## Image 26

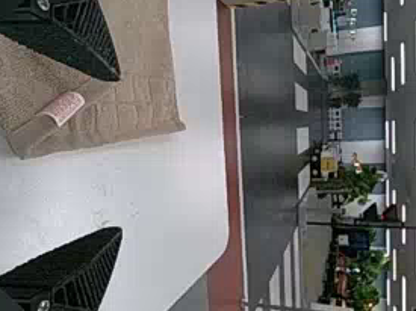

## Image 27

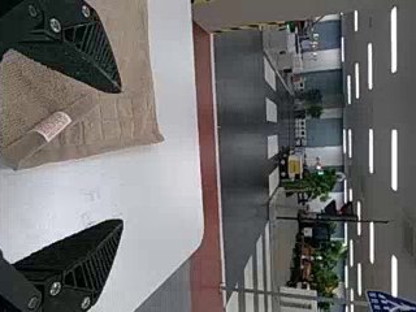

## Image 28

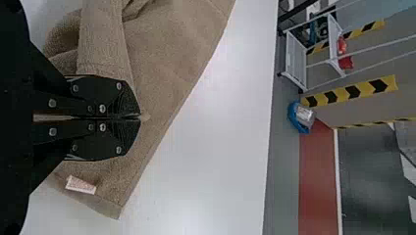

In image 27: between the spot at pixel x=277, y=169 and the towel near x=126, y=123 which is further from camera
spot at pixel x=277, y=169
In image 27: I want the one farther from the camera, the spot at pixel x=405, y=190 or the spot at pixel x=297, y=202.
spot at pixel x=297, y=202
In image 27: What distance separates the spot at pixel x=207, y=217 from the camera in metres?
2.88
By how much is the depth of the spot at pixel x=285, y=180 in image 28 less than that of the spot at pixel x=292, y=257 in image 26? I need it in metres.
3.84
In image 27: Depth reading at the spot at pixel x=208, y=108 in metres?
3.01
